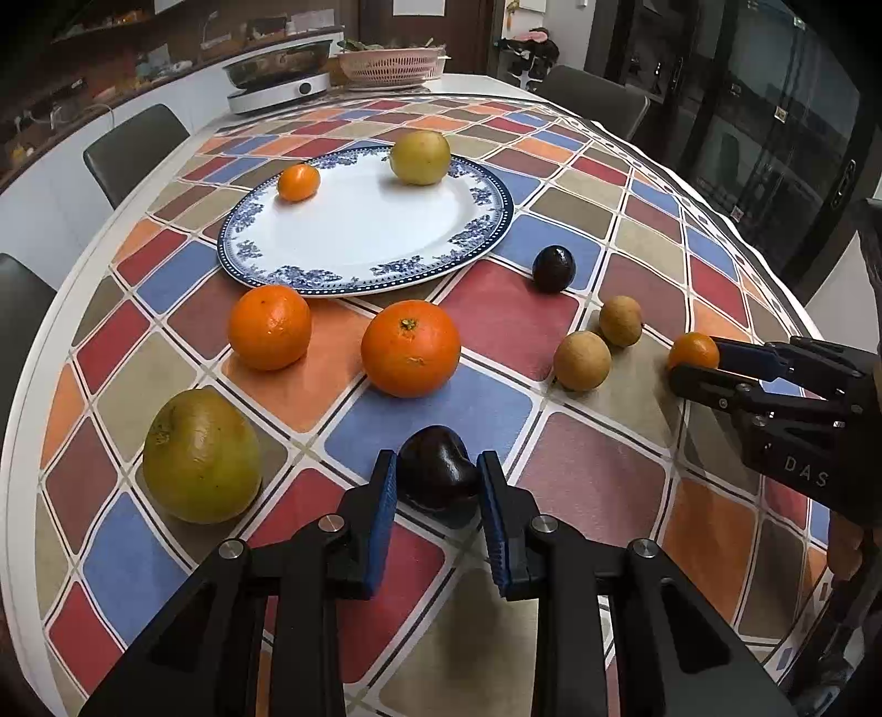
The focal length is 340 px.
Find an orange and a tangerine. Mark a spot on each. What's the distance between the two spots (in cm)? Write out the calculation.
Orange: at (412, 344), depth ≈ 12.4 cm
Tangerine: at (298, 182), depth ≈ 21.8 cm
Gap in the image plane ≈ 17.0 cm
Depth gap = 21.8 - 12.4 = 9.4 cm
Total distance = √(gap in the image plane² + depth gap²) = √(17.0² + 9.4²) = 19.4 cm
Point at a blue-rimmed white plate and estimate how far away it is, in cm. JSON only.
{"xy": [369, 233], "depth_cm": 20.6}
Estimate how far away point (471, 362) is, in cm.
15.7
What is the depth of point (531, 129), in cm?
39.0
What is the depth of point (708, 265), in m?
0.23
